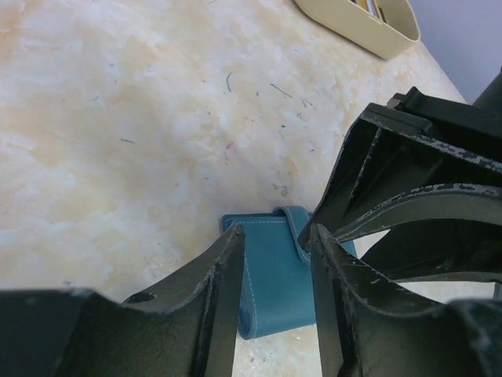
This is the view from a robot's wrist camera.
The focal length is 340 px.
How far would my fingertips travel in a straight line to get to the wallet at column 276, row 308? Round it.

3 in

